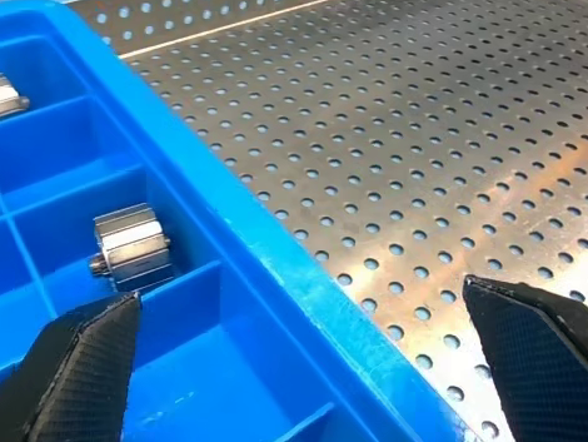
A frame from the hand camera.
Less than 400 mm between the lens and point <478, 205>? (yes/no)
Answer:
yes
Pick the nearer of point <64, 348> and point <537, 172>.
Answer:
point <64, 348>
At what distance from the camera does point <8, 303> appear? Roughly is fine.
Answer:
approximately 186 mm
Which is nearer in depth, point <439, 356> or point <203, 405>?
Answer:
point <203, 405>
How far from point <478, 205> is point <203, 405>? Roughly is fine.
Answer:
approximately 198 mm
Measure the straight-line distance from point <141, 50> to point <8, 303>. Roughly is fine.
Answer:
approximately 255 mm
